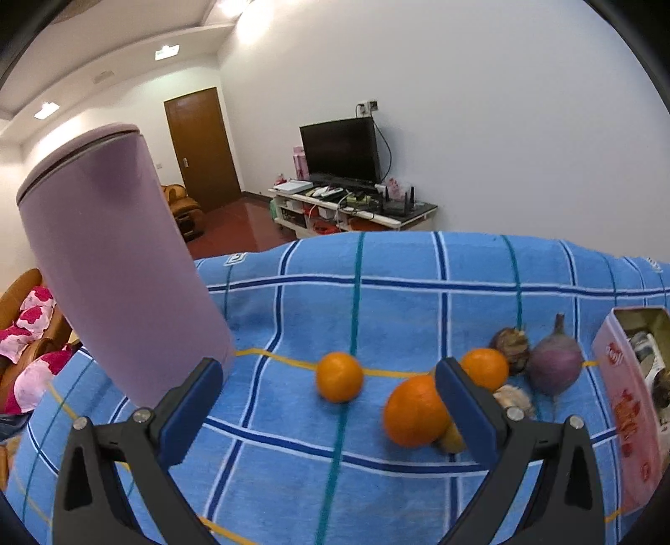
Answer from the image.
far object the small orange at pixel (338, 369) vs the bigger orange at pixel (415, 417) = small orange
the small orange at pixel (338, 369) width (real) (m) = 0.035
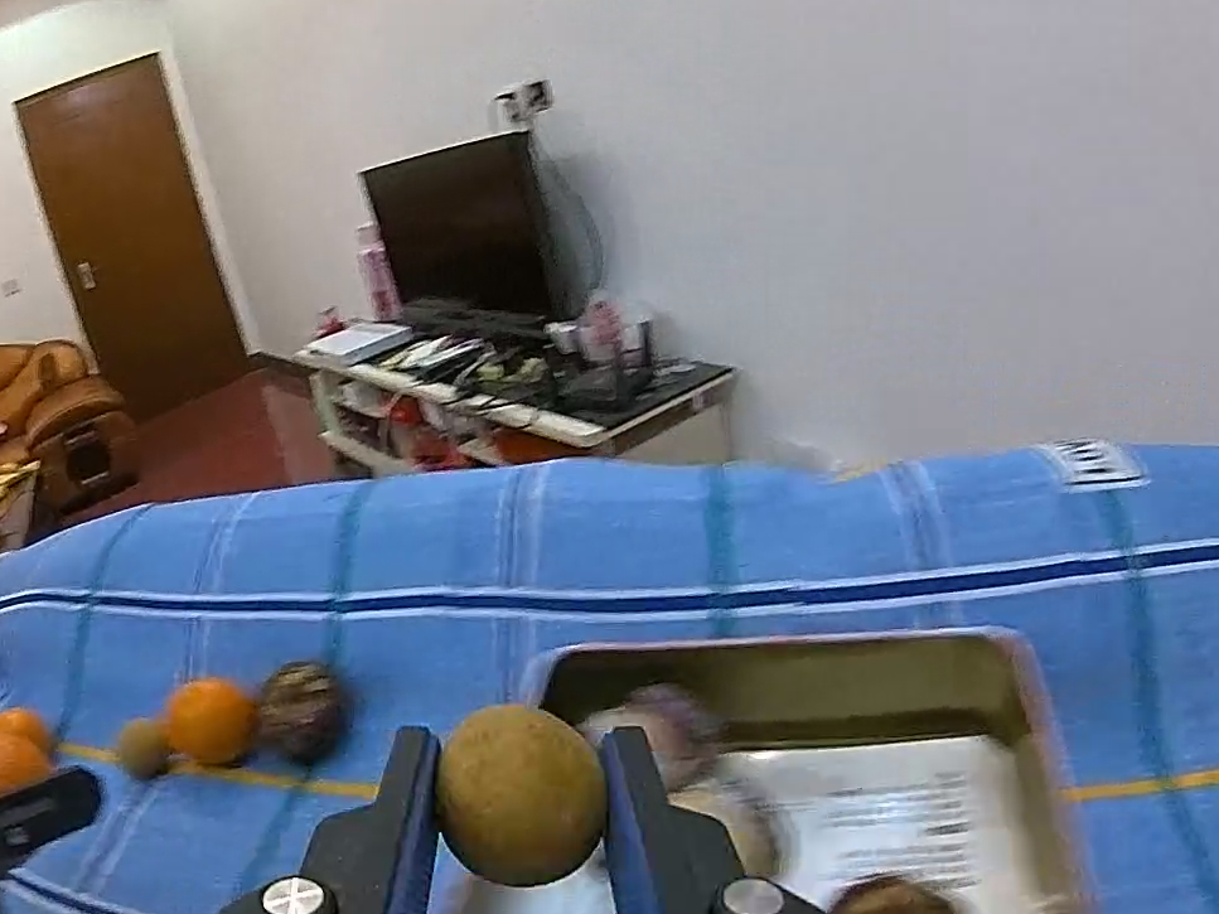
far object the small tan round fruit at pixel (521, 799) vs the small yellow-brown fruit at pixel (143, 743) = small yellow-brown fruit
the small tan round fruit at pixel (521, 799) width (real) (m) = 0.024
